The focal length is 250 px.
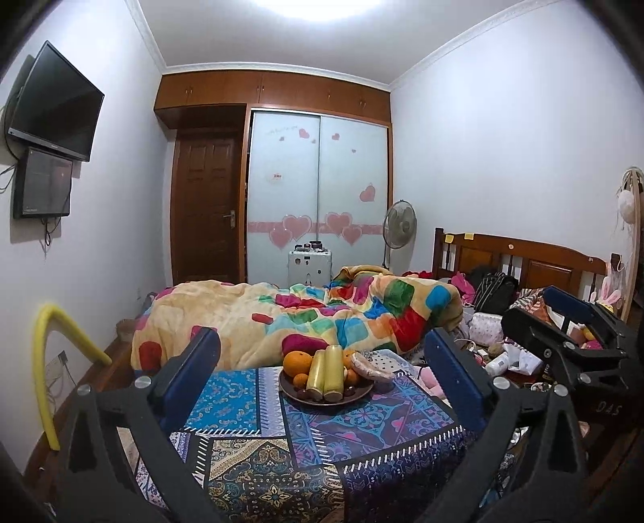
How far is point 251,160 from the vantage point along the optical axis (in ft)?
7.075

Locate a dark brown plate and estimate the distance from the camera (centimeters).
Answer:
(350,396), 41.8 centimeters

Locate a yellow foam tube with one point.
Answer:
[39,362]

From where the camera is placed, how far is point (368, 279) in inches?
46.66

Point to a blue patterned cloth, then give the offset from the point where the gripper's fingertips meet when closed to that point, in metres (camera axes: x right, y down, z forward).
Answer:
(241, 406), offset (-0.152, 0.241, 0.253)

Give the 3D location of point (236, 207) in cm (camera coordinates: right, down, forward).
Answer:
(-100.7, -59.9, 271.7)

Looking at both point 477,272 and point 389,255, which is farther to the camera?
point 389,255

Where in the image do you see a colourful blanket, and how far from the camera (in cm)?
[322, 309], 103.7 cm

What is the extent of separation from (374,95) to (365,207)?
1.338 meters

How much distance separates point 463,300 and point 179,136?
3.328 metres

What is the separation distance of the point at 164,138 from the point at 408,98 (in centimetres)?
276.2

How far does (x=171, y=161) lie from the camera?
2406 mm

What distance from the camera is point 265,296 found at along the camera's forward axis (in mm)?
1156

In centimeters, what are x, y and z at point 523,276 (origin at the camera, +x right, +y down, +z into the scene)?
(116.9, 9.9, 109.3)

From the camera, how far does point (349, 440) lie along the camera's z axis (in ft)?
0.999

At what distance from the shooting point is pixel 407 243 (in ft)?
7.098

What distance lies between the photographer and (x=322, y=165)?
7.638ft

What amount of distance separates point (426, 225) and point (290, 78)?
6.560ft

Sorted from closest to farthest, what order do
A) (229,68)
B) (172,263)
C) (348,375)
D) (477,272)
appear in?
(348,375), (477,272), (229,68), (172,263)

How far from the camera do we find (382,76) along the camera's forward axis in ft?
6.903

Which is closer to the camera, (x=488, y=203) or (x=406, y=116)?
(x=488, y=203)
